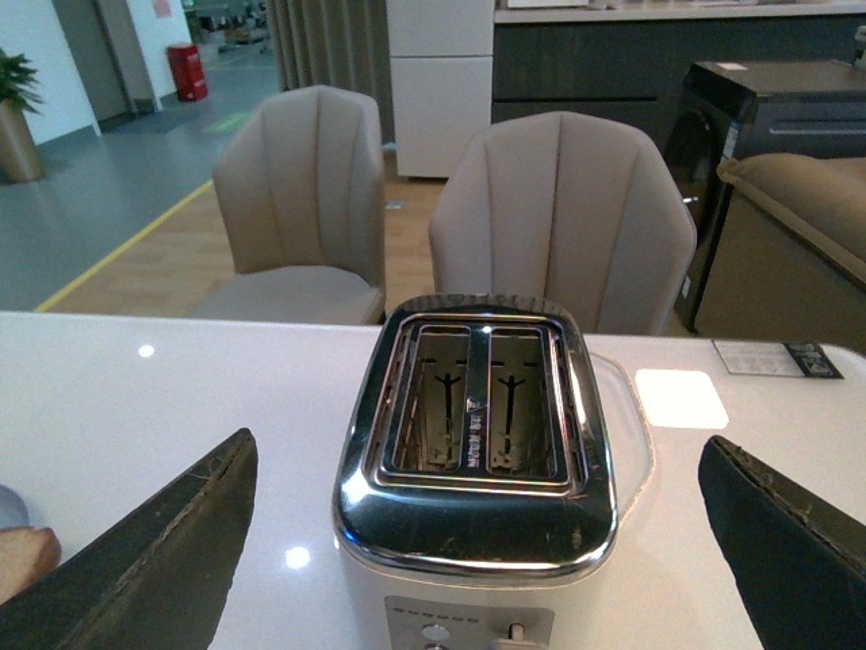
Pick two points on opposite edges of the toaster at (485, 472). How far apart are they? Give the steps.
True span ≈ 14.8 cm
Endpoints: (338, 472), (612, 472)
Span in the image = 612 - 338 = 274 px
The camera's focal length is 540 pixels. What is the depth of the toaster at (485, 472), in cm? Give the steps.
Distance = focal length · true span / span in the image = 540 · 14.8 / 274 = 29.2 cm
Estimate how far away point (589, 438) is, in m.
0.311
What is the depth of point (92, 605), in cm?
6.0
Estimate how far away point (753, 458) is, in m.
0.090
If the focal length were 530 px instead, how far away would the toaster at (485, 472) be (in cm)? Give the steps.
Distance = focal length · true span / span in the image = 530 · 14.8 / 274 = 28.6 cm
